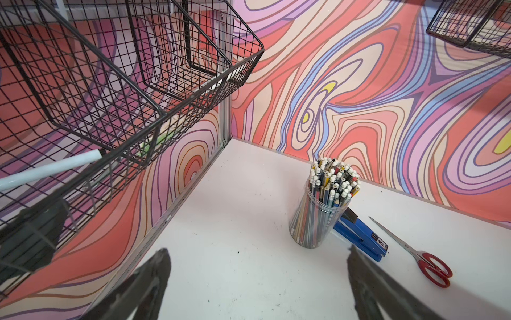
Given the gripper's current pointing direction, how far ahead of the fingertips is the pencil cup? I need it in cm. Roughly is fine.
19

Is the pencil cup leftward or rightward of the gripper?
right

